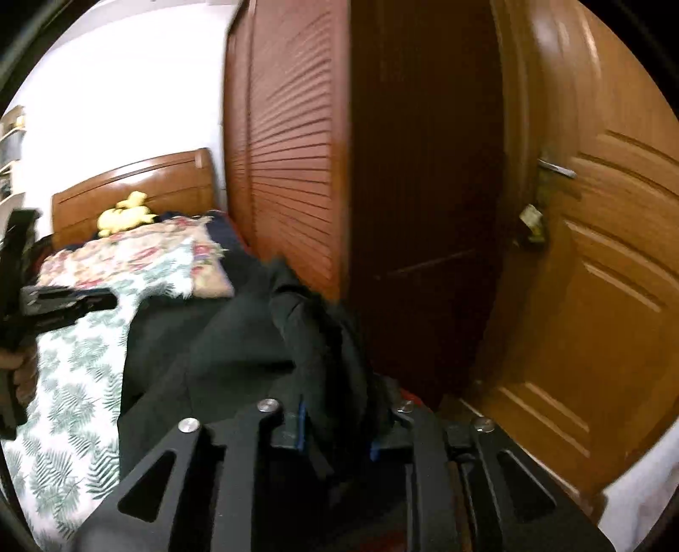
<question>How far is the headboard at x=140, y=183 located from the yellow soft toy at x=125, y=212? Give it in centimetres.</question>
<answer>About 27.6 centimetres.</answer>
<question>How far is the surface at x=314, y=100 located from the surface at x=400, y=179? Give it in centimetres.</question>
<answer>About 25.2 centimetres.</answer>
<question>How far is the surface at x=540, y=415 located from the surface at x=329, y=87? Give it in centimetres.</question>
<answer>About 122.1 centimetres.</answer>
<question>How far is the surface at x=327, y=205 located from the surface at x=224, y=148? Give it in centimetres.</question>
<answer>About 134.4 centimetres.</answer>
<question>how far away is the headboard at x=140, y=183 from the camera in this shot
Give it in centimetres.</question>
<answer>About 138.2 centimetres.</answer>
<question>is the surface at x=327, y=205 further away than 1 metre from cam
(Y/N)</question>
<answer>N.</answer>
